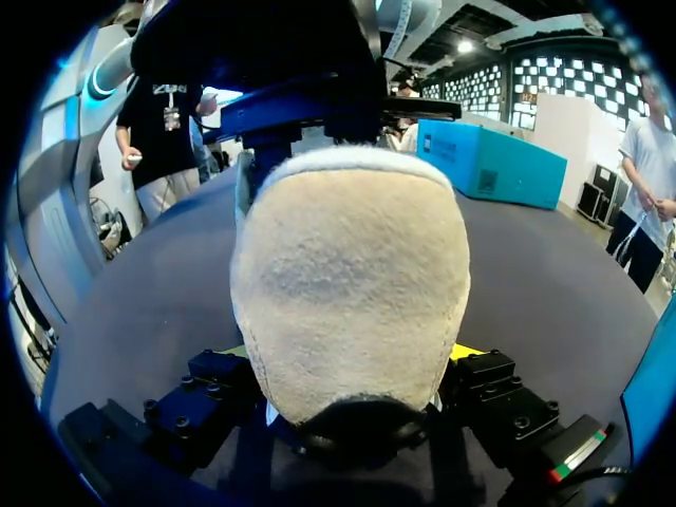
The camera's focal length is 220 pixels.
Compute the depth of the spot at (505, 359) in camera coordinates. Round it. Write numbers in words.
Six centimetres.
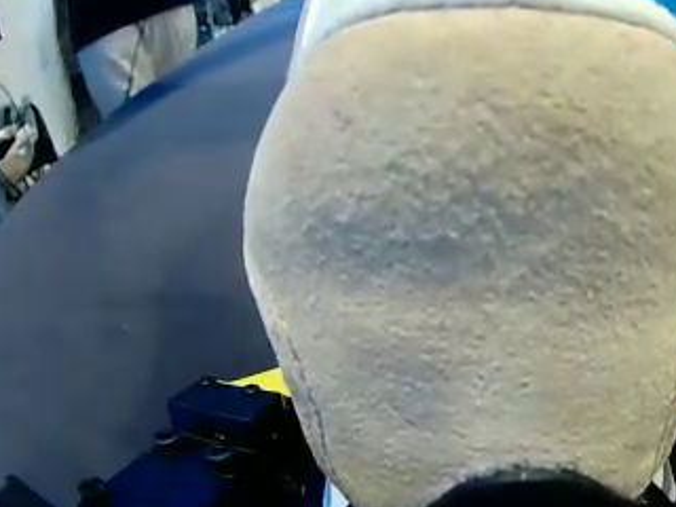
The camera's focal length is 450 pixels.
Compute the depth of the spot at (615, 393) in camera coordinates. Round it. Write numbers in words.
Five centimetres.
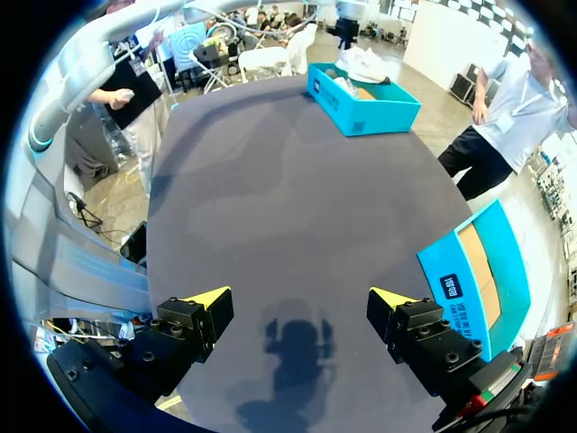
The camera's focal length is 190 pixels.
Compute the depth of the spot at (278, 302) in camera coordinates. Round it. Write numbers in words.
Thirty-four centimetres.
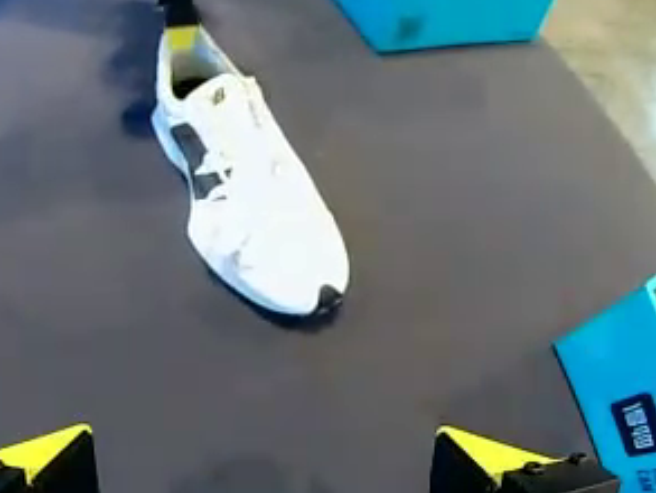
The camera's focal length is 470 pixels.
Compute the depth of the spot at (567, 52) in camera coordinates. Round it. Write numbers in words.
Two hundred two centimetres.
